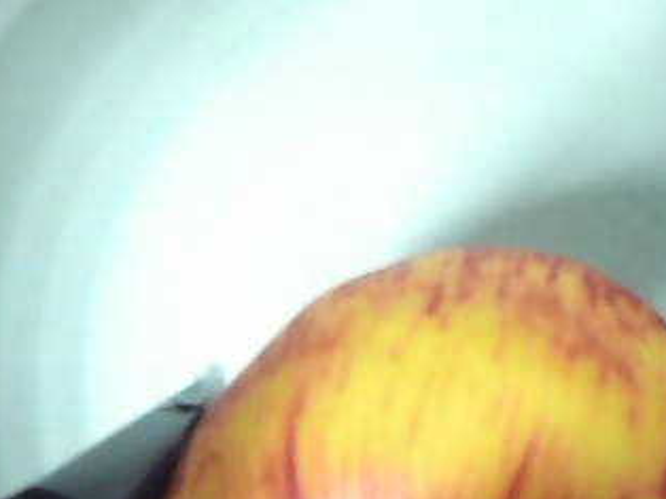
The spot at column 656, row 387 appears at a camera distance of 3.4in.
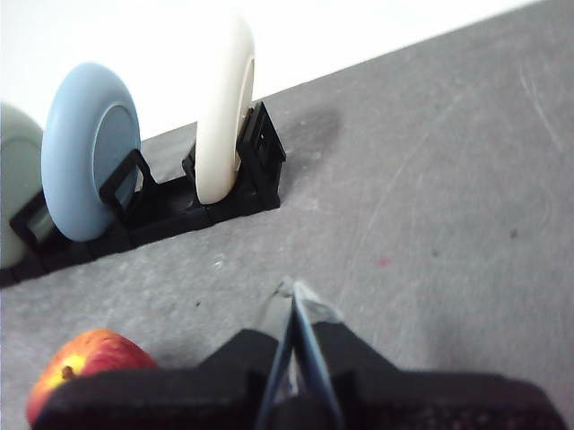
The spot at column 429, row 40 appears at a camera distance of 26.1in.
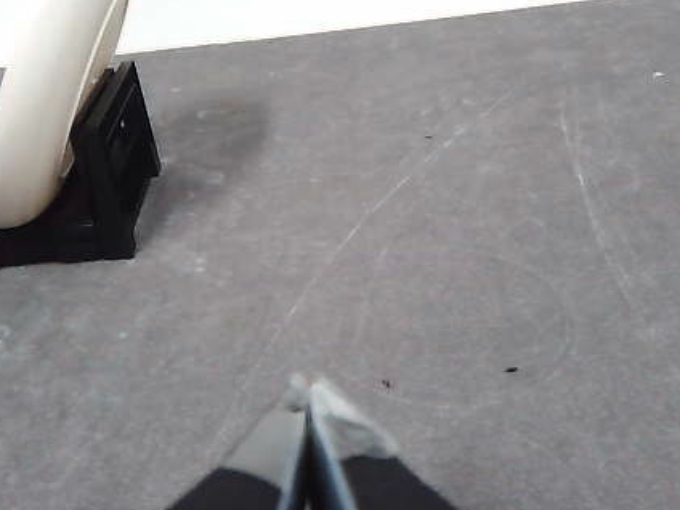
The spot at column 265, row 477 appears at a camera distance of 3.7in.
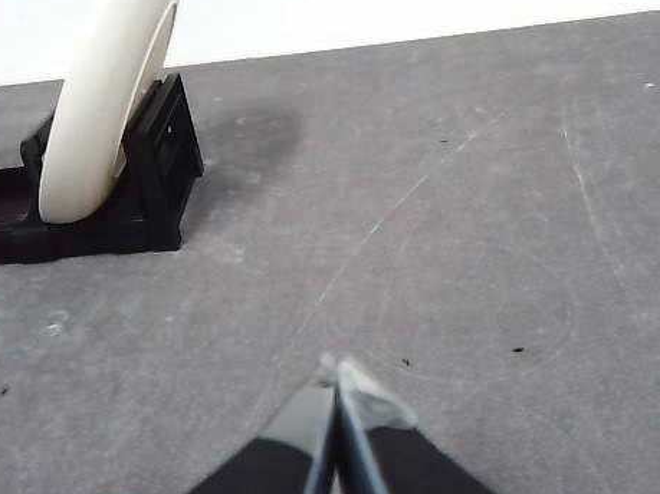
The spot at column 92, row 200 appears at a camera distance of 15.0in.
